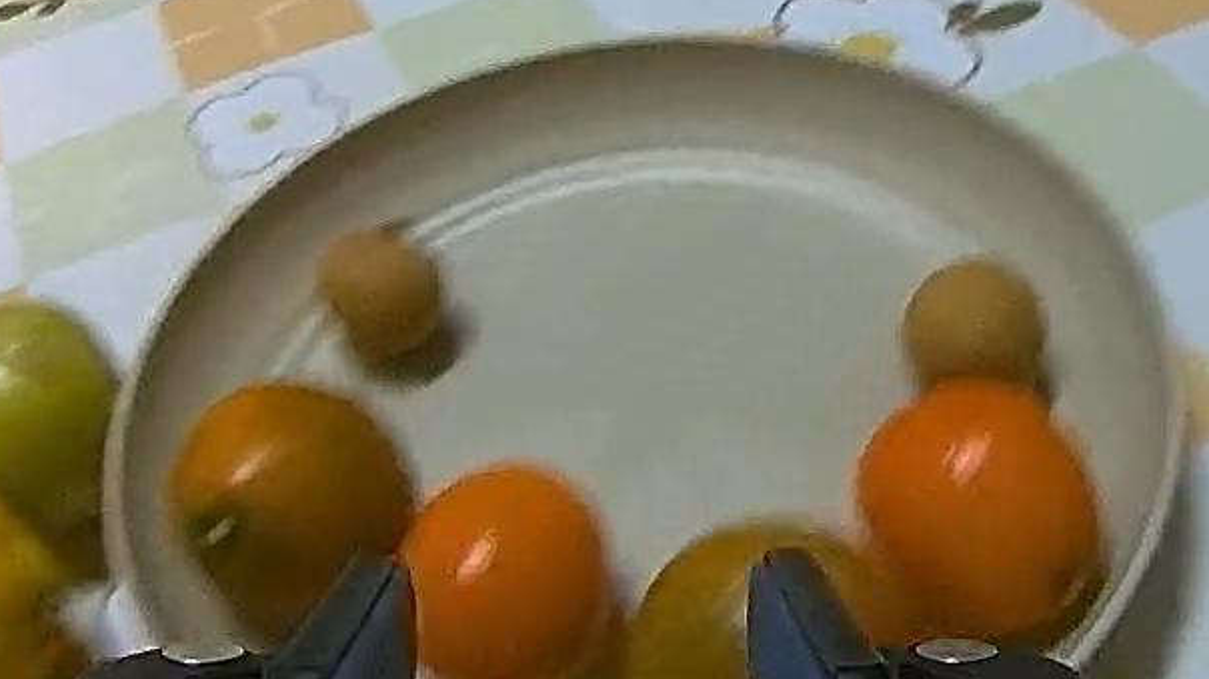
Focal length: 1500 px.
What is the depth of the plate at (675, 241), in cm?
29.3
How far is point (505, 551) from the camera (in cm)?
23.4
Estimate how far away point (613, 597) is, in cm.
26.2
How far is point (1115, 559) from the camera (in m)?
0.233
